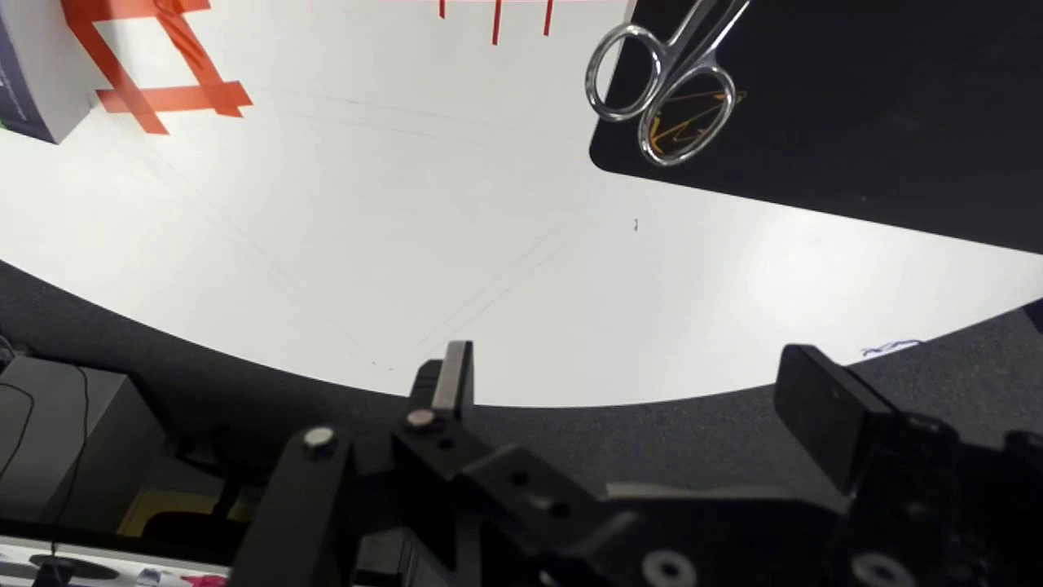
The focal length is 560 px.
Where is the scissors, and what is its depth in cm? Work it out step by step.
Pixel: (671, 74)
Edges: (588, 68), (734, 86)
Apparent size = sqrt((734 - 588)^2 + (86 - 68)^2) = 147 px
Actual size: about 9.1 cm
Distance = focal length * actual size / apparent size = 560 * 9.1 / 147 = 34.7 cm
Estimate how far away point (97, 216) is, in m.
0.495
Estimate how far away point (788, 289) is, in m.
0.483
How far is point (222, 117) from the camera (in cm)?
40.2
